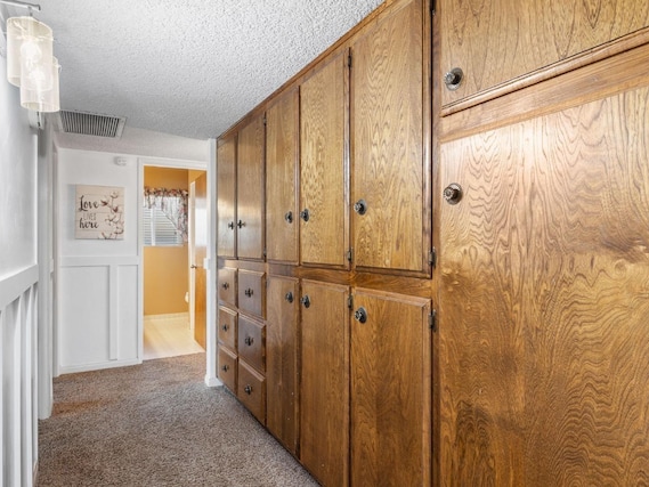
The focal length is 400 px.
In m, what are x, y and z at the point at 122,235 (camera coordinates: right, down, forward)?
(-2.01, -0.08, 4.04)

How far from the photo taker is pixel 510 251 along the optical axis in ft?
3.30

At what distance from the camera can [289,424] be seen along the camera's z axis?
2.18 meters

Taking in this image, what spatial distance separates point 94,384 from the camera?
3.44m

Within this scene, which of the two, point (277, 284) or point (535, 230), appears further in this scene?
point (277, 284)

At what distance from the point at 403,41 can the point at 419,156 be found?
41 centimetres

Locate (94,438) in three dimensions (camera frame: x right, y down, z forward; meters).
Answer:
(-1.41, 1.20, 2.50)

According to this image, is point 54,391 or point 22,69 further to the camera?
point 54,391

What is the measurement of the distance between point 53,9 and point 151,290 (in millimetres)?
4934

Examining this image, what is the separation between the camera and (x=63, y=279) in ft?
12.5

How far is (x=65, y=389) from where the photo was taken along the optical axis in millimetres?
3336

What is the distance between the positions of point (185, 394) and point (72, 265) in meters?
1.73

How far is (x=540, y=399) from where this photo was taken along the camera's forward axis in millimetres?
940

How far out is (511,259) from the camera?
3.30 feet

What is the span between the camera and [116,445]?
2.40 m

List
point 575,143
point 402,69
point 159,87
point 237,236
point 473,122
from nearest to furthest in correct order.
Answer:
1. point 575,143
2. point 473,122
3. point 402,69
4. point 159,87
5. point 237,236

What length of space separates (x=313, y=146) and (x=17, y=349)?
1441 millimetres

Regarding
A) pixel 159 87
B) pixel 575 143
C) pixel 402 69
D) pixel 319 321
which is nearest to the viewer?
pixel 575 143

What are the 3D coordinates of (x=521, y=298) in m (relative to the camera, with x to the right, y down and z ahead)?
(0.49, 0.14, 0.98)

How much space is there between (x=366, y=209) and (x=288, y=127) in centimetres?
88

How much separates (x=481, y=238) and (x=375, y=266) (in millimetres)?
491

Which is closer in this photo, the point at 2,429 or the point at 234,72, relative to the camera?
the point at 2,429

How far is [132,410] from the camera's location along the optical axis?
2897 millimetres
